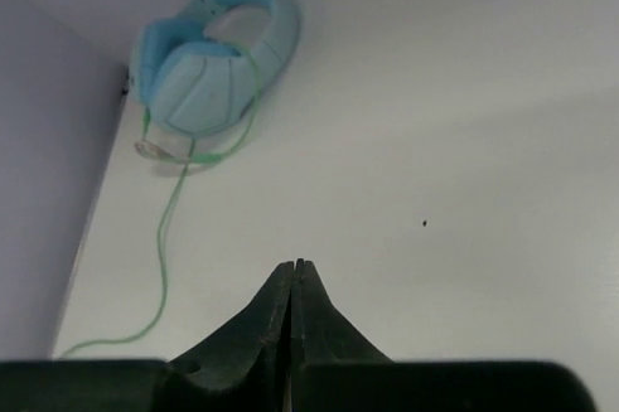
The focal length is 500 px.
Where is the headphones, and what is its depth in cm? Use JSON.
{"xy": [194, 81], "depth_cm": 49.5}
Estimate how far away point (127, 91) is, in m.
0.790
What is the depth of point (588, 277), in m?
0.305
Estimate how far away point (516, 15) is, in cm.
40.1
